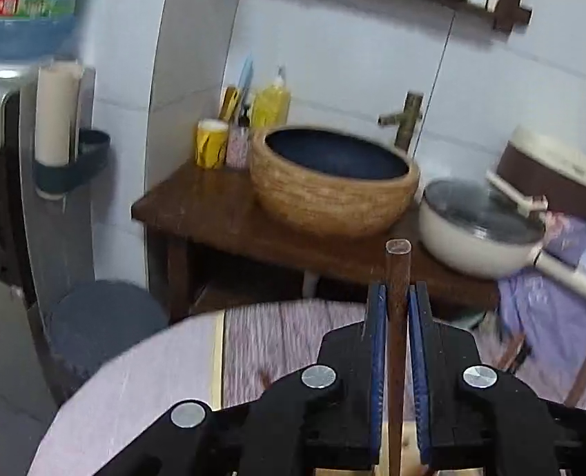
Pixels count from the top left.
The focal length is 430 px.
distance from camera to the white lidded pot located at 481,229? Use a full sentence.
Answer: The camera sees the white lidded pot located at 481,229 at a depth of 75.8 cm.
distance from camera to the striped purple cloth located at 270,346? Use a full sentence.
Answer: The camera sees the striped purple cloth located at 270,346 at a depth of 58.4 cm.
distance from camera to the dark brown wooden chopstick located at 396,291? Use a full sentence.
Answer: The camera sees the dark brown wooden chopstick located at 396,291 at a depth of 11.6 cm.
distance from camera to the woven basin located at 334,181? Use a full sentence.
Answer: The camera sees the woven basin located at 334,181 at a depth of 78.9 cm.
distance from camera to the spot at pixel 214,147? Use a full sentence.
Answer: The camera sees the spot at pixel 214,147 at a depth of 108.7 cm.
distance from camera to the spot at pixel 210,20? Use a full sentence.
Answer: The camera sees the spot at pixel 210,20 at a depth of 94.4 cm.
